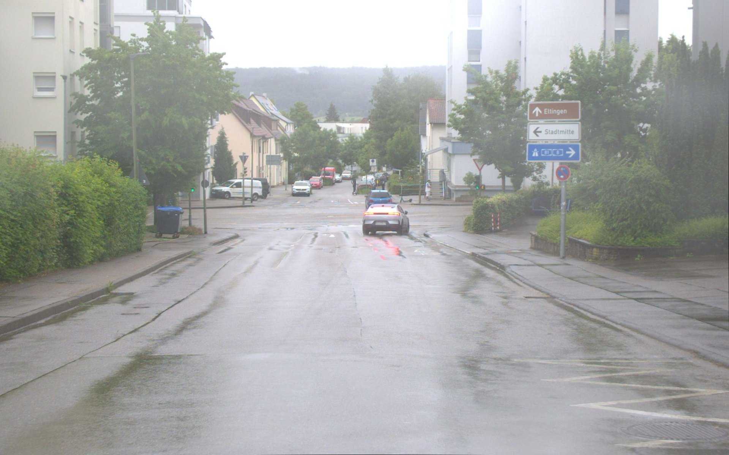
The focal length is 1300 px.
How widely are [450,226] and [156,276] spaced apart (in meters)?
9.00

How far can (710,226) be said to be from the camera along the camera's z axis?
31059 mm

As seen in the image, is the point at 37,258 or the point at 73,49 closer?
the point at 37,258

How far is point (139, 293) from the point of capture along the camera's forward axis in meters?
24.0

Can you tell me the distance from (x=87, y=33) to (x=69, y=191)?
35567mm

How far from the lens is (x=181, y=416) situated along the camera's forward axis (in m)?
9.78

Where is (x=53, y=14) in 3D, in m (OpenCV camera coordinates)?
(-14.18, -9.49, 59.74)

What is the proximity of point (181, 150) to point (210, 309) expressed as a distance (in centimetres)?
3922

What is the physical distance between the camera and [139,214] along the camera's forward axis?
37.2 metres

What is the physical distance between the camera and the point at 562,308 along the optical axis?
67.9 ft

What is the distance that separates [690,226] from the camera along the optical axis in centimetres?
3177

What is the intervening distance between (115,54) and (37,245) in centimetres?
3515

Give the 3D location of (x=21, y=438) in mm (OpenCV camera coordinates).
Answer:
(-2289, 1437, 8739)

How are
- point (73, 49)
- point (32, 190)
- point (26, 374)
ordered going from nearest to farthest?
point (26, 374)
point (32, 190)
point (73, 49)

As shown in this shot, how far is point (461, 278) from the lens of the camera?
34493mm

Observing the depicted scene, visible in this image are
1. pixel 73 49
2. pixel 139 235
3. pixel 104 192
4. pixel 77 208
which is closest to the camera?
pixel 77 208

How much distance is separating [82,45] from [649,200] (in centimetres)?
3824

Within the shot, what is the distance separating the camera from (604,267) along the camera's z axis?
29.9 m

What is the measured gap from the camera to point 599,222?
37138 millimetres

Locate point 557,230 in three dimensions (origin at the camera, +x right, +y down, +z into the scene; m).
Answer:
(5.75, 0.23, 38.25)

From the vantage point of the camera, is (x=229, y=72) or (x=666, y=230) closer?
(x=666, y=230)

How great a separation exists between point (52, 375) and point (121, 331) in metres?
4.44

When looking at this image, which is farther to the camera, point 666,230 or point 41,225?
point 666,230
